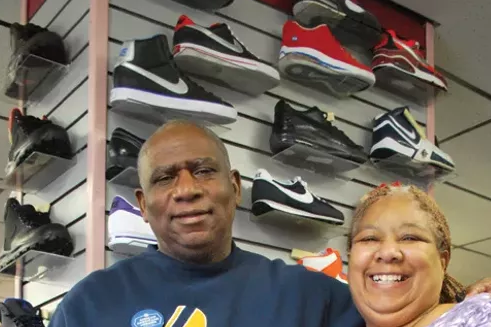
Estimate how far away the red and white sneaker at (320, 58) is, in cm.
238.3
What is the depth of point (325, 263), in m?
2.228
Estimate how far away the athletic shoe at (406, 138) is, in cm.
256.1
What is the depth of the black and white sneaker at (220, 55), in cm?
215.0
